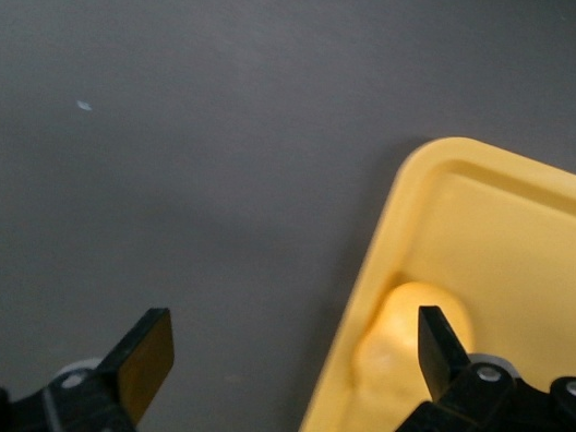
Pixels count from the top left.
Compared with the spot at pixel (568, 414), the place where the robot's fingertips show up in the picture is higher.
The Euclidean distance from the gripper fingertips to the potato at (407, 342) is 121 millimetres.
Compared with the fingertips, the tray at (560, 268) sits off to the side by 169 millimetres right.
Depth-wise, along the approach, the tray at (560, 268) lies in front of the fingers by 117 millimetres.
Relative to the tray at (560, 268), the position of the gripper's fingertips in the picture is lower.
